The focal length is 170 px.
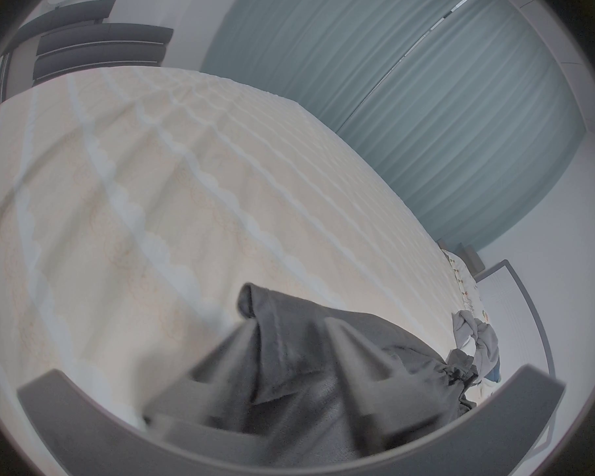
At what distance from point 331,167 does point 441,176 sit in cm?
126.1

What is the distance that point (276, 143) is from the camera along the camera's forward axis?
0.28 m

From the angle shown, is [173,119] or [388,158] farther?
[388,158]

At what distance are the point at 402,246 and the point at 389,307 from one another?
24.0cm

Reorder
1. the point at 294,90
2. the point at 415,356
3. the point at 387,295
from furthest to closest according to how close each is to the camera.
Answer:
the point at 294,90 → the point at 387,295 → the point at 415,356

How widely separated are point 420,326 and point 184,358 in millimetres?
319

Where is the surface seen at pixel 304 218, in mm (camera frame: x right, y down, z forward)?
(8, -22, 195)

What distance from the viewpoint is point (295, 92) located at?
110.3 cm

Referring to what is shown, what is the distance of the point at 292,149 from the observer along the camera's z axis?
30.5cm

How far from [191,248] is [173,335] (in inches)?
2.17

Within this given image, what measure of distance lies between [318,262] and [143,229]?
14.8 cm

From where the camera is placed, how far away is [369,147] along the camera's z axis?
1.16 meters

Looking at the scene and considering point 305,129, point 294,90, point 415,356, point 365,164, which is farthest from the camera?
point 294,90

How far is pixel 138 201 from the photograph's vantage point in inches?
3.52

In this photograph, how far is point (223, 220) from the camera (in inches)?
5.04

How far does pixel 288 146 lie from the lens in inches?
11.93

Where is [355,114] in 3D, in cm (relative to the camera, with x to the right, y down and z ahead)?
(44.1, -91.6, 105.9)

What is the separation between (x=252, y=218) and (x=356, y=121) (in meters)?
1.36

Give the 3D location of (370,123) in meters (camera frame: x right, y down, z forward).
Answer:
(0.545, -0.841, 1.060)

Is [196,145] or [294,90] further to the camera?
[294,90]

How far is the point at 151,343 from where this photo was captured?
5.9 centimetres

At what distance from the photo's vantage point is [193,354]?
0.07 m

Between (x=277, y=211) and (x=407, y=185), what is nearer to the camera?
(x=277, y=211)
